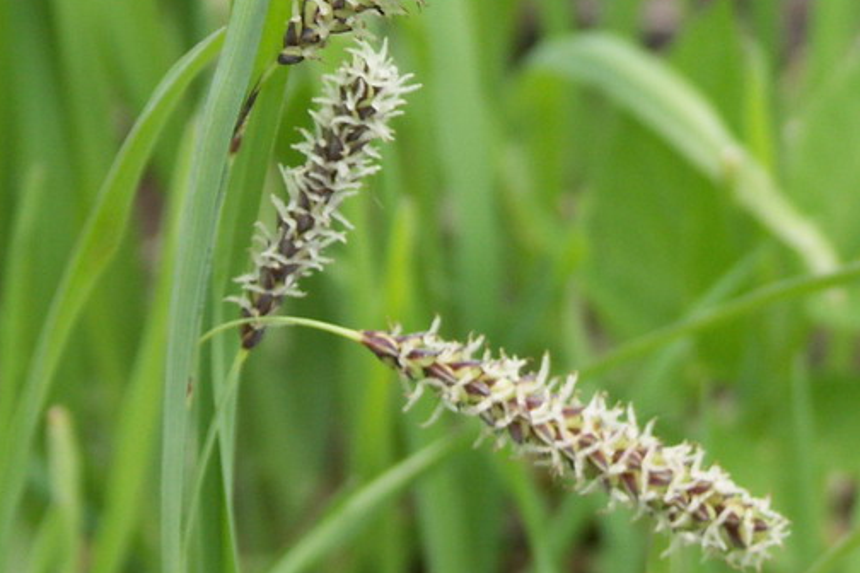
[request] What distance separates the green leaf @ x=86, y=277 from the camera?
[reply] Close to 15.5 centimetres.
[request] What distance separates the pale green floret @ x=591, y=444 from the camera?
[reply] Close to 13.1 centimetres.
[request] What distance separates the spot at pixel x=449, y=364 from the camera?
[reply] Close to 13.3 centimetres.
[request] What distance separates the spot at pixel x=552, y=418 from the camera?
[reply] Close to 13.1 centimetres.
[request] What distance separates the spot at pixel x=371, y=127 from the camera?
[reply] Close to 13.4 centimetres.
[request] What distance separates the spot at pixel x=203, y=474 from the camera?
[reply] Close to 14.9 centimetres.
